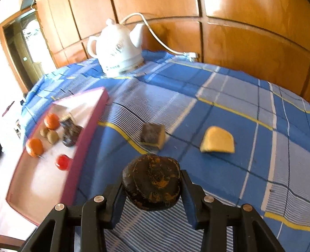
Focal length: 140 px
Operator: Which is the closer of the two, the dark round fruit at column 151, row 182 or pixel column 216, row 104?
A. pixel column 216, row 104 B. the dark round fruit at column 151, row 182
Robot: B
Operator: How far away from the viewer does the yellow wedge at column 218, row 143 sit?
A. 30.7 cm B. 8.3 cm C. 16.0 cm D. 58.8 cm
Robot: C
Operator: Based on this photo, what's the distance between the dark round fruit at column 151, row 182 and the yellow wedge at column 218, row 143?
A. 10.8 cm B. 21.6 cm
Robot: A
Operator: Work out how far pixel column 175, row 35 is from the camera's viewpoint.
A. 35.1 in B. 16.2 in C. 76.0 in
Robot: B
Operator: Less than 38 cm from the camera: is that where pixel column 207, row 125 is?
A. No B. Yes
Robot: B
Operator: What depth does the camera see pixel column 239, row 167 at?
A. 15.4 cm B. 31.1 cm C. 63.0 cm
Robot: A
